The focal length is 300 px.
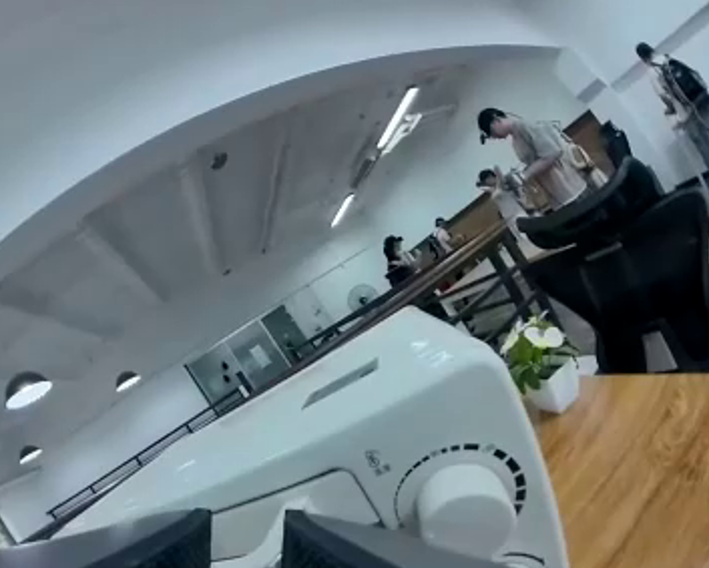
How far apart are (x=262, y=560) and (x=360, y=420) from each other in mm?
72

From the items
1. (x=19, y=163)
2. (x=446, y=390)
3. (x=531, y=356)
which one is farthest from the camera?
(x=19, y=163)

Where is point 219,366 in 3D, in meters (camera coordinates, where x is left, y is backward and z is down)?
(2.226, -4.601, 1.342)

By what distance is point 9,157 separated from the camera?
0.854m

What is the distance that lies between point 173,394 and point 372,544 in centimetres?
544.4

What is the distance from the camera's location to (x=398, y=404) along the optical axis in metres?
0.115

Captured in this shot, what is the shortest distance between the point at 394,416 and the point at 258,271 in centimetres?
545.7

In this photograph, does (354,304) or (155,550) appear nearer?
(155,550)

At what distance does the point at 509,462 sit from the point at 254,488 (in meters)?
0.115

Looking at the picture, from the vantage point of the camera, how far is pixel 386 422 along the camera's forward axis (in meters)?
0.114

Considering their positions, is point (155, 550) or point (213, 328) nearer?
point (155, 550)

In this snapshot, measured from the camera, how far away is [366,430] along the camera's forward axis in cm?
11.5

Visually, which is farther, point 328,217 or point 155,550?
point 328,217

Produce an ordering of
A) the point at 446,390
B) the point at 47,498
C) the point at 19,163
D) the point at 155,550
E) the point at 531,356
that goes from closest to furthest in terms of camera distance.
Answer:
1. the point at 155,550
2. the point at 446,390
3. the point at 531,356
4. the point at 19,163
5. the point at 47,498

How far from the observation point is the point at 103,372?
3.857 meters

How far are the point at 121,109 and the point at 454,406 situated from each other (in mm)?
1754

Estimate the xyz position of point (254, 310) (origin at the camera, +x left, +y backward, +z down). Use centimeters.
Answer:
(171.4, -507.4, 41.5)

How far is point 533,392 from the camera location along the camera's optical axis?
0.461 metres

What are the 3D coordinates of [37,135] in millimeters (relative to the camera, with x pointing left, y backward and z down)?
(1405, -940, -864)

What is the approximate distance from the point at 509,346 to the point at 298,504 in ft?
1.522

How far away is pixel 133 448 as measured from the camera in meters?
3.670

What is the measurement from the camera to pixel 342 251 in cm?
592.2

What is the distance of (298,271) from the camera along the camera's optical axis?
551.4 centimetres
